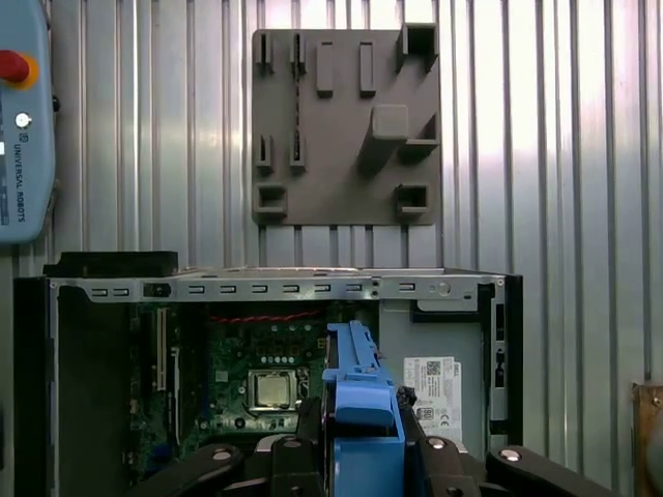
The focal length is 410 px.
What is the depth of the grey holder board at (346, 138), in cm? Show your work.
Physical span ~ 21.3 cm
Edges: (345, 30), (347, 223)
Apparent span = sqrt((347 - 345)**2 + (223 - 30)**2) = 193 px
Distance = focal length * physical span / apparent span = 410 * 21.3 / 193 = 45.2 cm
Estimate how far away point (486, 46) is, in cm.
46.2
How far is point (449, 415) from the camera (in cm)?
30.2
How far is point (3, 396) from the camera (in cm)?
45.5
